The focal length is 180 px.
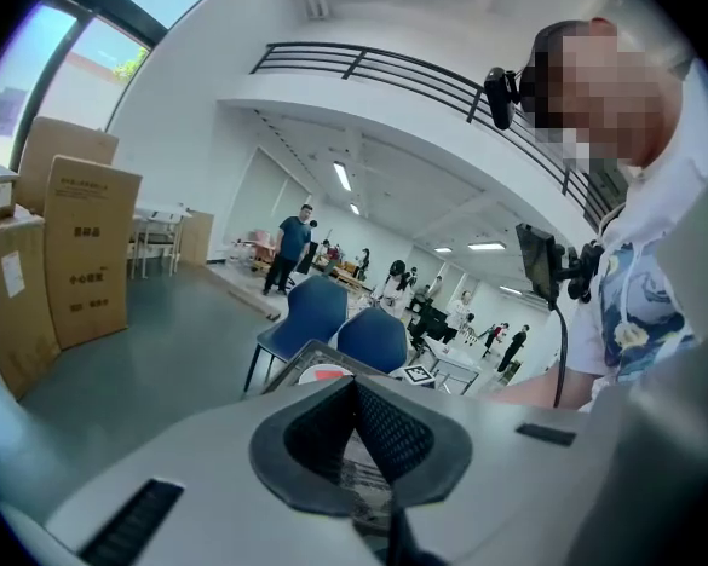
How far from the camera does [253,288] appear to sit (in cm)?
301.3

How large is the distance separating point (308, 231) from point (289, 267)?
2.432 feet

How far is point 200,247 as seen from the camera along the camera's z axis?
2584 millimetres

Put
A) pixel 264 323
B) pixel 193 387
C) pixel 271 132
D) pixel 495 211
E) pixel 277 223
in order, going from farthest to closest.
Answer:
1. pixel 277 223
2. pixel 271 132
3. pixel 495 211
4. pixel 264 323
5. pixel 193 387

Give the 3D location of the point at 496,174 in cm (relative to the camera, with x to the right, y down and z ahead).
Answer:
(141.6, -107.4, 140.0)

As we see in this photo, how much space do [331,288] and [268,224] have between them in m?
4.165

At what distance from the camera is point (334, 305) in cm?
125.9

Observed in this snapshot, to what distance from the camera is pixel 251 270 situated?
12.383 ft

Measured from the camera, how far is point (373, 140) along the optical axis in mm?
2162

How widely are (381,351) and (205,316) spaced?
5.554 ft

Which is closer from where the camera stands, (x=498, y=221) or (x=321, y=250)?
(x=498, y=221)

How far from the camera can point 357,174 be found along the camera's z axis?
361.0 centimetres

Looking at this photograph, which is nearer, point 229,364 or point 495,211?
point 229,364

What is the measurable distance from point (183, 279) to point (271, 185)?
10.282 feet

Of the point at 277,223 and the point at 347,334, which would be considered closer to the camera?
the point at 347,334

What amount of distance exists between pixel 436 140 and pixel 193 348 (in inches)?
109.53

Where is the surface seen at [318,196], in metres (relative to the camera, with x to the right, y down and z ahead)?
(-1.073, -2.689, 5.308)

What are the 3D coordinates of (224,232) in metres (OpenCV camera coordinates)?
(-2.541, -1.004, 3.082)

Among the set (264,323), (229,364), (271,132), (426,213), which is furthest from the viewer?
(426,213)

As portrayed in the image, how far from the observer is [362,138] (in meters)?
2.211

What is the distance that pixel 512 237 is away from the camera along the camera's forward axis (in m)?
2.701

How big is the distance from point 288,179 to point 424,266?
4.466m

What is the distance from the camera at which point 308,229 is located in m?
3.107
